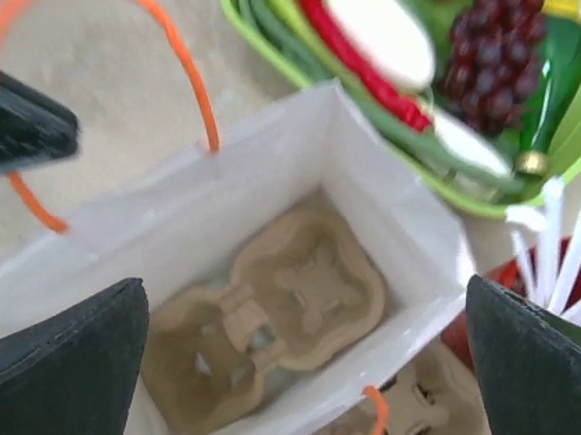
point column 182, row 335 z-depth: 17.7 inches.
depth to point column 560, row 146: 19.5 inches.
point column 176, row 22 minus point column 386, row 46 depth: 4.0 inches.
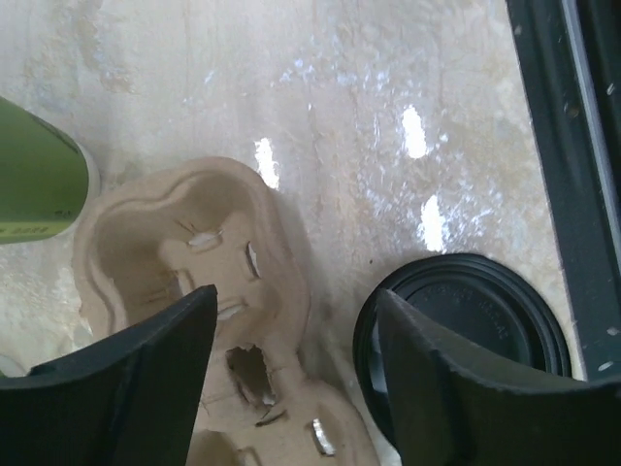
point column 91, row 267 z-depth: 7.0 inches.
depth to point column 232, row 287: 8.5 inches.
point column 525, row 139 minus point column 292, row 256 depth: 1.3 inches.
